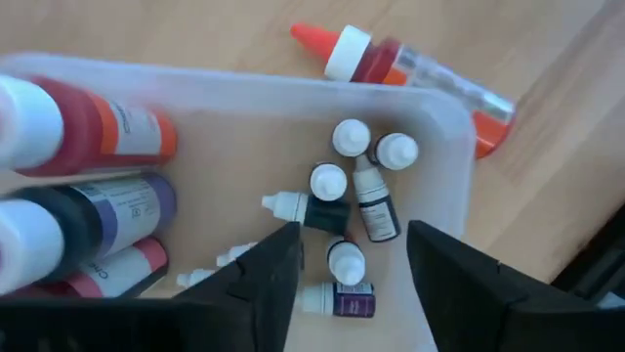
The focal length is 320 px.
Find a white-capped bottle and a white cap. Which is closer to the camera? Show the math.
White-capped bottle: pixel (376, 205), depth ≈ 16.9 cm
White cap: pixel (31, 118), depth ≈ 9.4 cm
Comparison: 9.4 < 16.9
Answer: white cap
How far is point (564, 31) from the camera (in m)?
0.19
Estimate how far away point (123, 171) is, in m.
0.16
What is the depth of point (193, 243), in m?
0.19
